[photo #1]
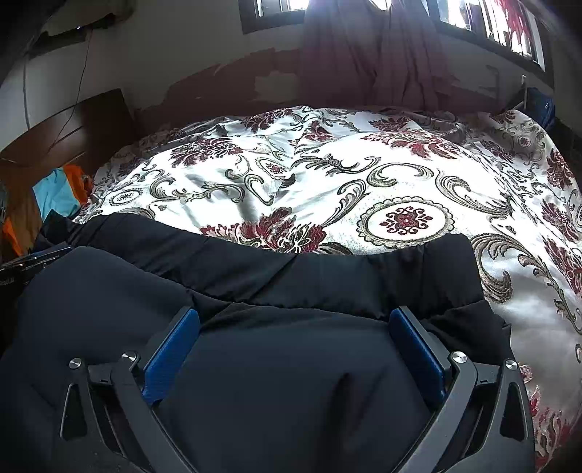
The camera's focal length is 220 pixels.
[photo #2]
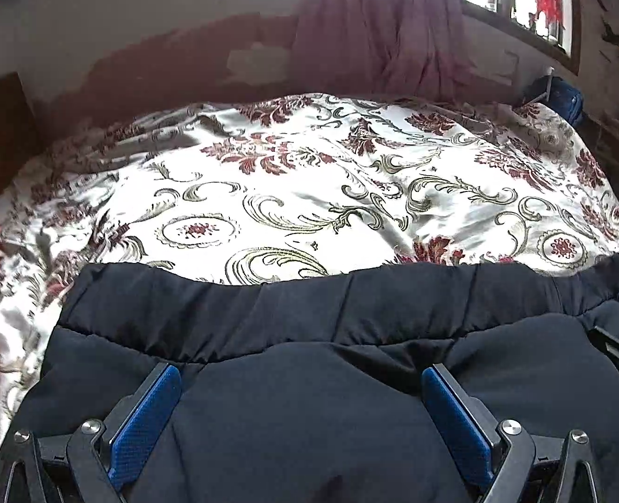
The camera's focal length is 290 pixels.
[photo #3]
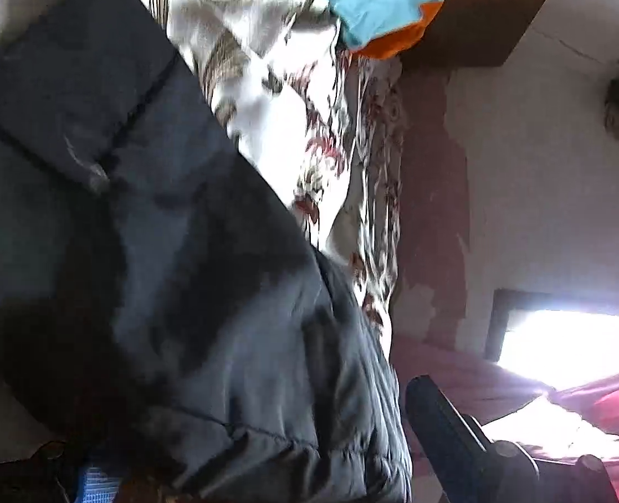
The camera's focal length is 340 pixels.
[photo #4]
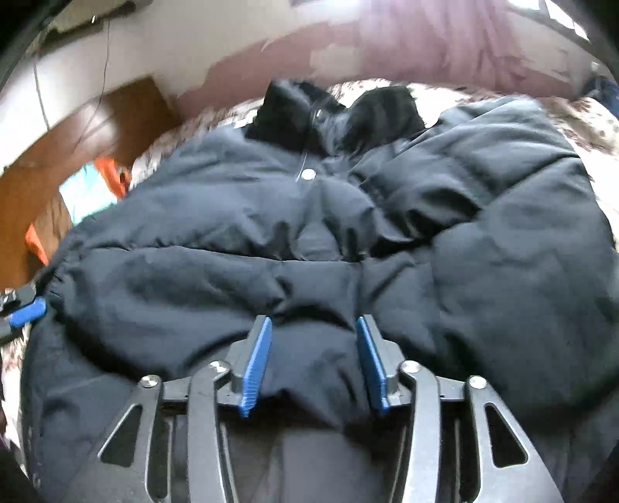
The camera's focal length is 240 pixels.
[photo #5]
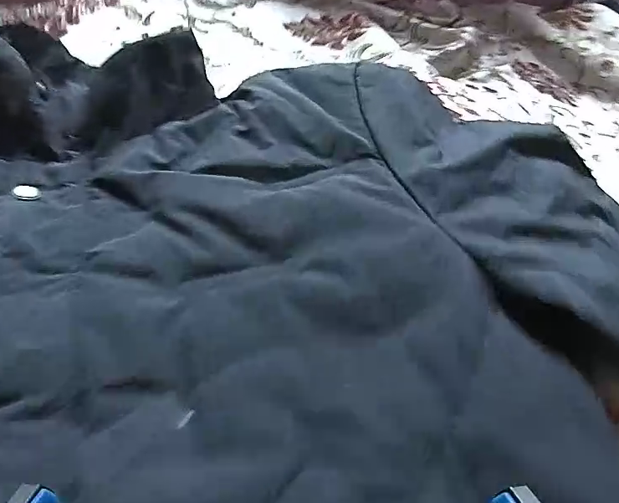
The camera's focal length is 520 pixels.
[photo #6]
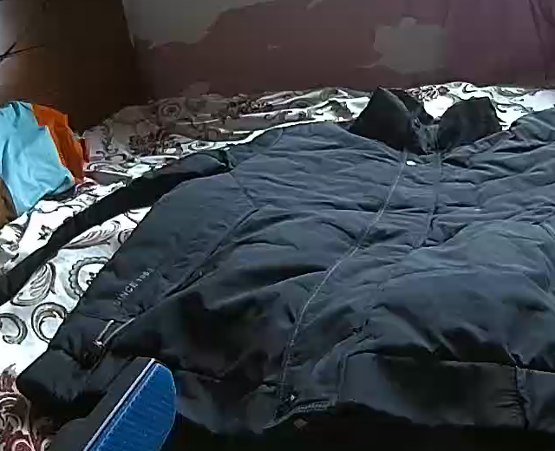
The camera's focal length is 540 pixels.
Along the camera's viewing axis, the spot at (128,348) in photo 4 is 9.5 cm out.
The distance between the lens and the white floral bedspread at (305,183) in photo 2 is 35.8 cm.
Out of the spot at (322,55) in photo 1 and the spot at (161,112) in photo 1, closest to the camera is the spot at (322,55) in photo 1.
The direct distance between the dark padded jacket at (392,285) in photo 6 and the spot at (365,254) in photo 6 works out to 12.4 cm.
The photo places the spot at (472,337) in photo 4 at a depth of 6.5 cm.
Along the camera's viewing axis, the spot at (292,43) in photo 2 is 85.2 cm out.
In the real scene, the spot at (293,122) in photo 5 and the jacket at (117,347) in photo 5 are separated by 19.5 cm, point to point.
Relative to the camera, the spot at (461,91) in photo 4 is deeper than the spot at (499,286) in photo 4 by 40.2 cm.
